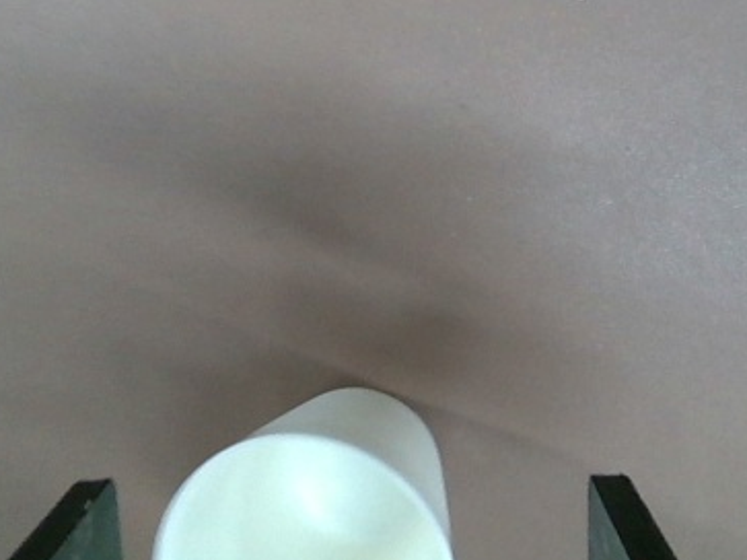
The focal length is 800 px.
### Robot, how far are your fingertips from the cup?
4.6 in

